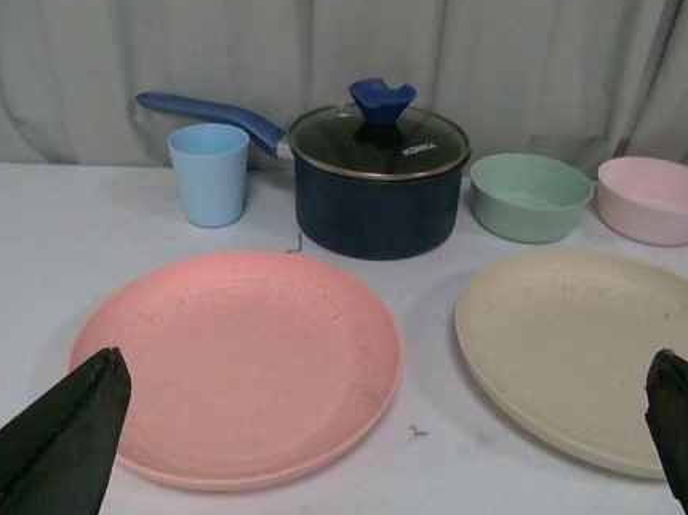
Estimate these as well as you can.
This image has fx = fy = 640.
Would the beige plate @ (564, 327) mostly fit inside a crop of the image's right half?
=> Yes.
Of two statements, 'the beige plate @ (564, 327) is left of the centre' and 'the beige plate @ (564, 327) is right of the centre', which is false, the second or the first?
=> The first.
